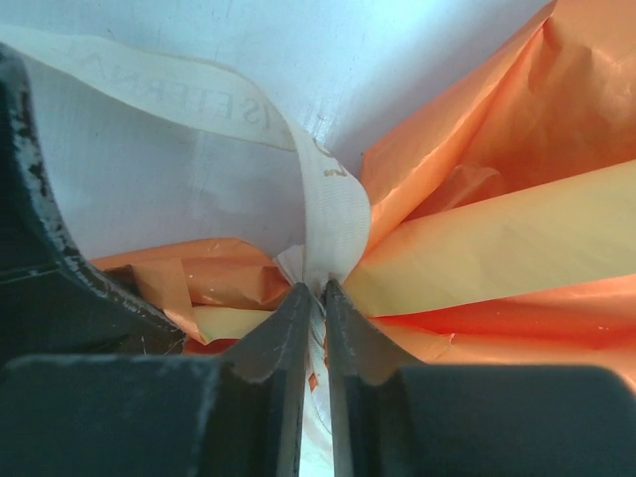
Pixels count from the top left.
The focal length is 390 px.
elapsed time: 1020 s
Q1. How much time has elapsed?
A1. 1020 seconds

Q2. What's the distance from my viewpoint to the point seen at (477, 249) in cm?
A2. 12.3 cm.

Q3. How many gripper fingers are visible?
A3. Two gripper fingers are visible.

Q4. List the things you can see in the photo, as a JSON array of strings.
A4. ["dark gripper fingers", "pale strip with faint lettering", "crinkled orange material", "yellowish band", "dark object with a shiny edge", "pale surface"]

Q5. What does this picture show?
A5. Two dark gripper fingers are closed near a pale strip that gathers some crinkled orange material on a pale surface, with a dark, shiny-edged object at the left.

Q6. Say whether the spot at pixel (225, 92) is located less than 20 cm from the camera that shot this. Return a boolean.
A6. True

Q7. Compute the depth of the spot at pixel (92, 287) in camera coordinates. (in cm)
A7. 9.0 cm.

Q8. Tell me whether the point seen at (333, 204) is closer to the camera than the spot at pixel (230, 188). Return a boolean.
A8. True

